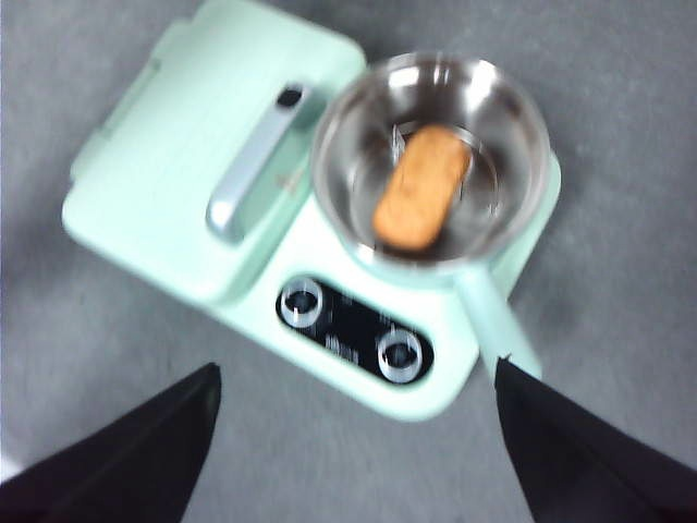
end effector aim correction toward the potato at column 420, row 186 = Right: 41 mm, then up: 1 mm.
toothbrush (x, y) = Not visible.
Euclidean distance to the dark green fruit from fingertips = Can't see any dark green fruit.
